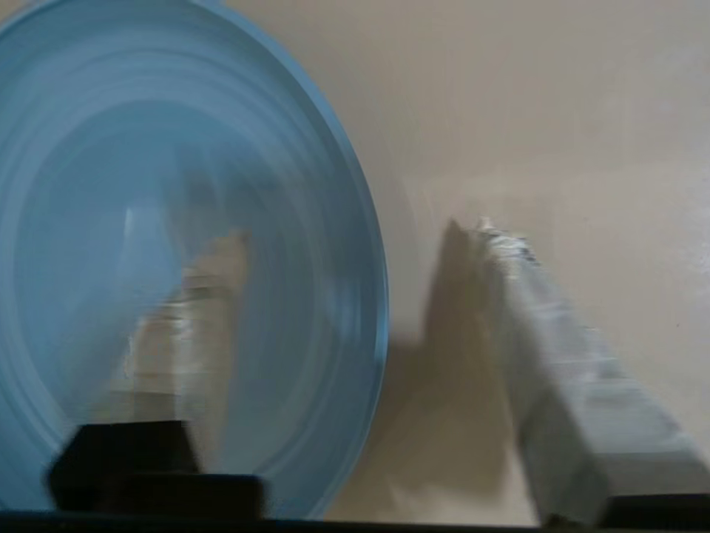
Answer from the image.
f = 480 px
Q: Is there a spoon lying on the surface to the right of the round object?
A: No, there is no spoon there.
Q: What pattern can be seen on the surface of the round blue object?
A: Concentric rings
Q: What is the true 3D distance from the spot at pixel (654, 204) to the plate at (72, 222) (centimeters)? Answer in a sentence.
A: The plate at (72, 222) lies at a distance from the spot at pixel (654, 204) of about 18.6 cm.
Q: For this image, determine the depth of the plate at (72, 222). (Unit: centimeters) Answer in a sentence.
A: The z-distance from the camera to the plate at (72, 222) is 16.9 cm.
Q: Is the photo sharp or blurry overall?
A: Somewhat blurry
